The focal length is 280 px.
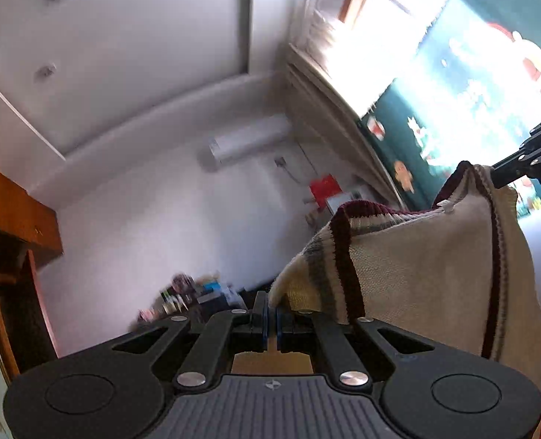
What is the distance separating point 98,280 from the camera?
2.04m

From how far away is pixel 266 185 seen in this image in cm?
243.7

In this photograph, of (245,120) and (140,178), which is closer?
(140,178)

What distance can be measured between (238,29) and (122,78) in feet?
3.02

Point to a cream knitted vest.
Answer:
[422,269]

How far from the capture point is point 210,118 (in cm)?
242.8

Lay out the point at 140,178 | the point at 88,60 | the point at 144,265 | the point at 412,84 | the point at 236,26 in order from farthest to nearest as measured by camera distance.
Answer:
the point at 140,178, the point at 144,265, the point at 236,26, the point at 88,60, the point at 412,84

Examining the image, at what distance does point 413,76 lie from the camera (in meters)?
1.07

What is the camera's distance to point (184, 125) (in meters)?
2.32

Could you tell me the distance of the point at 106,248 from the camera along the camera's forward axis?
84.44 inches

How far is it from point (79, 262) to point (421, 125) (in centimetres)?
281.3

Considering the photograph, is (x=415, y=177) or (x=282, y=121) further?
(x=282, y=121)

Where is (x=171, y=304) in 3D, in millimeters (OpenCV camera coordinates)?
(-739, 624, 1878)

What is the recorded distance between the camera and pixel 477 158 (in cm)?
93.1

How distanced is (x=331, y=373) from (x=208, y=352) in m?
0.03

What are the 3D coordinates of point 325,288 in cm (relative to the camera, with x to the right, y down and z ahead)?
(2.6, 3.3, 12.7)

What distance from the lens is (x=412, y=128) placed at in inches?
48.68

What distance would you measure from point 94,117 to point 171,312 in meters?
1.66
